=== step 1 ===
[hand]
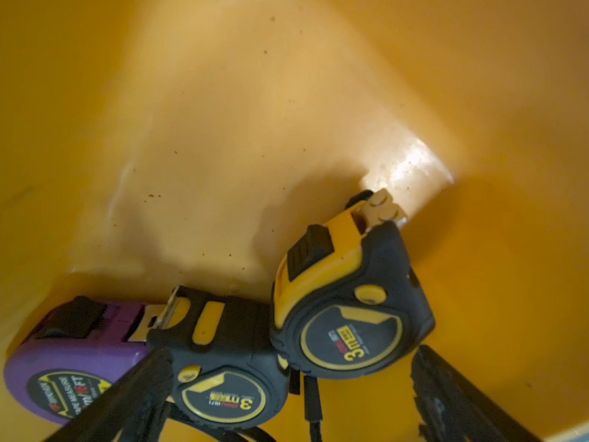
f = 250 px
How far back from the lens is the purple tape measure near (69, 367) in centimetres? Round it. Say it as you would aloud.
eleven centimetres
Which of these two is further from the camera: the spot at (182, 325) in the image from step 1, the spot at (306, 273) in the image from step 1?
the spot at (182, 325) in the image from step 1
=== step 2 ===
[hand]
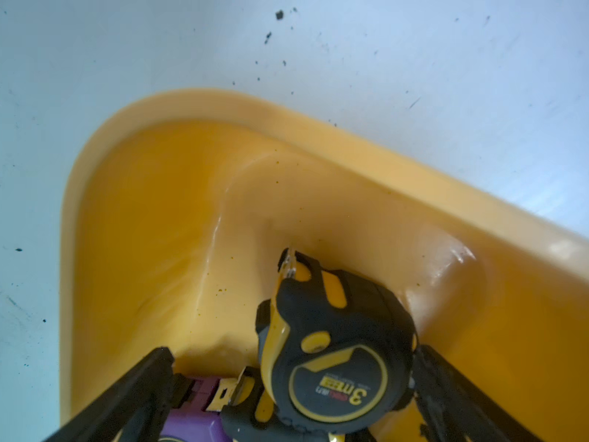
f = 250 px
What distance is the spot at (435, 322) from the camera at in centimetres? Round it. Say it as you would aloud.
twelve centimetres
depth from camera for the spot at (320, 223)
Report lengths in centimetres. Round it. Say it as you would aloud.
twelve centimetres
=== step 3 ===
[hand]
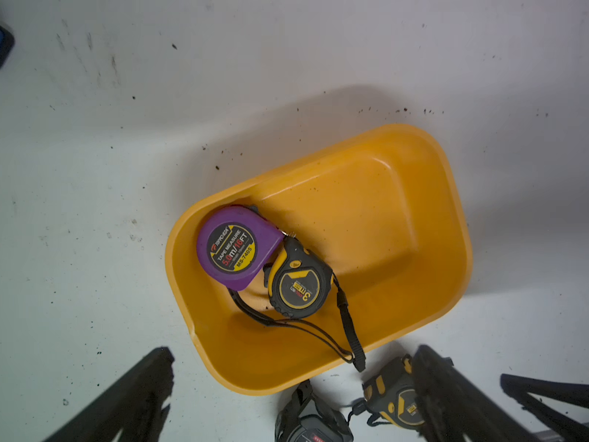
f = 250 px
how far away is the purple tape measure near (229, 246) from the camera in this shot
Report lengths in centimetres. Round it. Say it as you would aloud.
twenty-two centimetres
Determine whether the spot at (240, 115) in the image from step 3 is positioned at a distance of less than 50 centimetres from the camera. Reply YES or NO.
YES
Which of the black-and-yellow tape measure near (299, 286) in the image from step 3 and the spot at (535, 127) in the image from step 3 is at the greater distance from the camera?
the spot at (535, 127) in the image from step 3
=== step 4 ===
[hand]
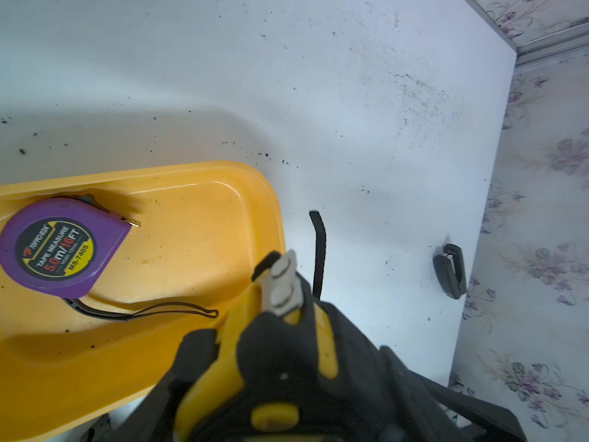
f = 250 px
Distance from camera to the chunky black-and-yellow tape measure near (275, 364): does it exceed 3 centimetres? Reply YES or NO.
YES
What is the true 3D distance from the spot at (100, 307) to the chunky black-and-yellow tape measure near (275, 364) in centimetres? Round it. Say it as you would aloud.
twenty-four centimetres
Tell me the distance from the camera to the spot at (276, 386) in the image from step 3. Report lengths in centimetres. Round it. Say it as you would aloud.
twenty-one centimetres
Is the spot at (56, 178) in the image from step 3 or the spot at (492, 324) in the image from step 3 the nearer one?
the spot at (56, 178) in the image from step 3
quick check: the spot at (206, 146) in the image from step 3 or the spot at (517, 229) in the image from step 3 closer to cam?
the spot at (206, 146) in the image from step 3
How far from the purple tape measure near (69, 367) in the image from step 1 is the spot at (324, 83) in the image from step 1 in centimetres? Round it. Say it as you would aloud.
fifteen centimetres
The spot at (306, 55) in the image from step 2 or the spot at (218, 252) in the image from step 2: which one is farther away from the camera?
the spot at (218, 252) in the image from step 2
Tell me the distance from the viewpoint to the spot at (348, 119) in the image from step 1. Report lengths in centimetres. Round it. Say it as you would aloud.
nine centimetres
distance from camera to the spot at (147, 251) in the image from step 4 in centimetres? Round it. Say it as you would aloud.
twenty-four centimetres
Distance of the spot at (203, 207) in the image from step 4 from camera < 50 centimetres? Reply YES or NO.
YES
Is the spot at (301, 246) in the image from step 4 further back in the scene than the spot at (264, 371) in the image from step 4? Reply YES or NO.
YES
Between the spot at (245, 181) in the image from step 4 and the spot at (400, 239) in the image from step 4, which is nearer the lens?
the spot at (245, 181) in the image from step 4
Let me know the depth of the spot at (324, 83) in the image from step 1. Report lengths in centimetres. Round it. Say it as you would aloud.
eight centimetres
